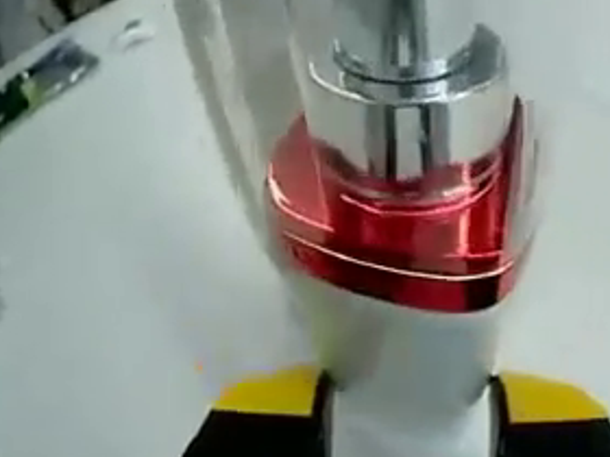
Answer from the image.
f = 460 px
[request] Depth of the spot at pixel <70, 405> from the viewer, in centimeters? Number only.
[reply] 18.6
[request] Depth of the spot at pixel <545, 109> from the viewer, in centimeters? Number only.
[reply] 24.8
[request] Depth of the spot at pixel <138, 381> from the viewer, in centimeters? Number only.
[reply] 18.9
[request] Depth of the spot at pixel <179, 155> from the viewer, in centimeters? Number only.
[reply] 28.1
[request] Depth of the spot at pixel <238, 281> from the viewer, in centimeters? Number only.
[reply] 21.4
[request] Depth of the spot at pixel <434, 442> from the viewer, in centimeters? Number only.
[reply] 15.1
